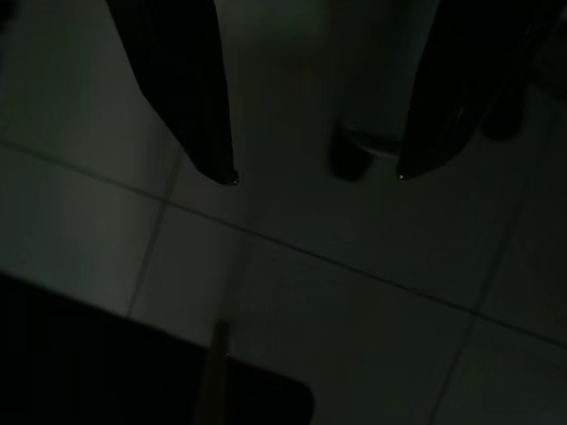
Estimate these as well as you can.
1. What's the distance between the spot at pixel (231, 168) and the spot at pixel (458, 299)?
(1) 9.1 inches (2) 5.3 inches (3) 27.5 inches (4) 15.9 inches
3
2. Compute the depth of the spot at pixel (517, 327) in camera coordinates.
(1) 26.7 inches (2) 13.0 inches
1
3. Tell me how far it is between the spot at pixel (453, 317) and the spot at pixel (448, 389).
(1) 8.8 inches (2) 5.6 inches (3) 3.6 inches
2
4. What margin of depth does the spot at pixel (166, 207) have over the spot at pixel (231, 168)?
(1) 68.7 inches (2) 41.0 inches (3) 24.4 inches
3
5. Give me the depth of the spot at pixel (445, 367).
(1) 50.3 inches (2) 27.3 inches
2
6. At what distance from the camera does the spot at pixel (458, 299) appear?
(1) 13.0 inches (2) 26.9 inches
2
